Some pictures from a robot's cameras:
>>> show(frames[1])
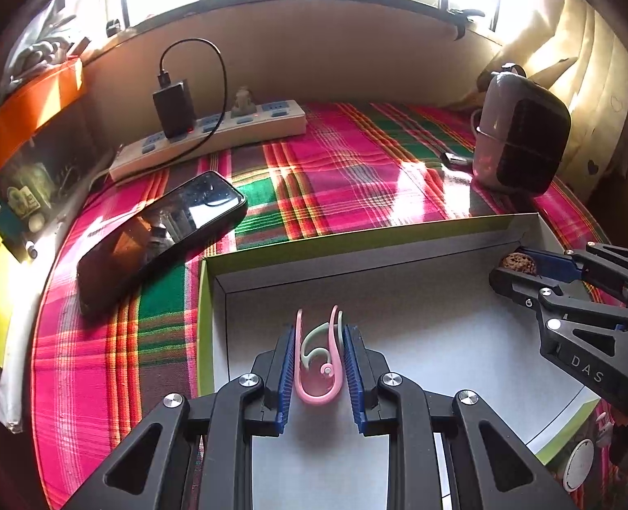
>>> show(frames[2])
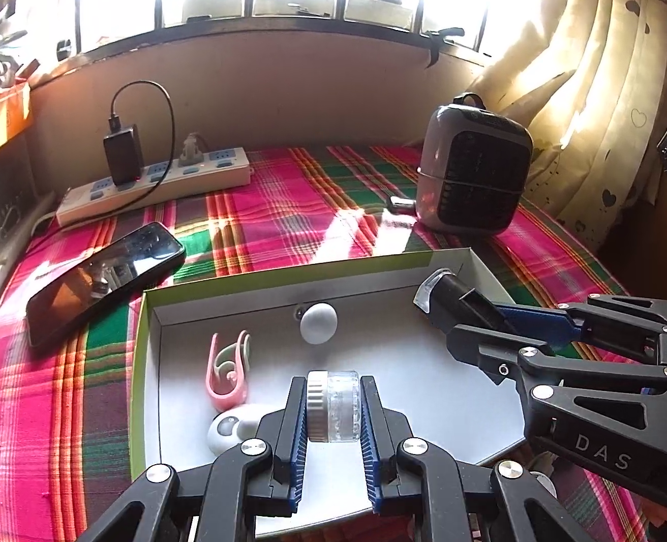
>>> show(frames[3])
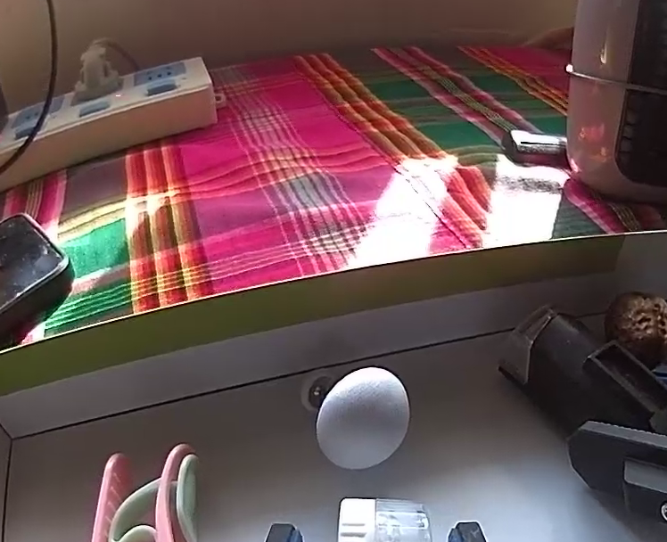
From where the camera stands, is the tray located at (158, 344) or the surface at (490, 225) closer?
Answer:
tray located at (158, 344)
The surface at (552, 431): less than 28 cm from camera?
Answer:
yes
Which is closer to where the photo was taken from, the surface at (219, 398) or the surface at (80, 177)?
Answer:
surface at (219, 398)
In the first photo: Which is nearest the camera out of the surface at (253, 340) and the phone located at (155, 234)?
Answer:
surface at (253, 340)
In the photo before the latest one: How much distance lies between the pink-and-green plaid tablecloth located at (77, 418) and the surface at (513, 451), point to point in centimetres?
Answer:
27.7
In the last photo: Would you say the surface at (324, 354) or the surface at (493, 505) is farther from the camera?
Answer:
surface at (324, 354)
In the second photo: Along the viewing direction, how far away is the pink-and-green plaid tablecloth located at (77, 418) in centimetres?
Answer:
13.2
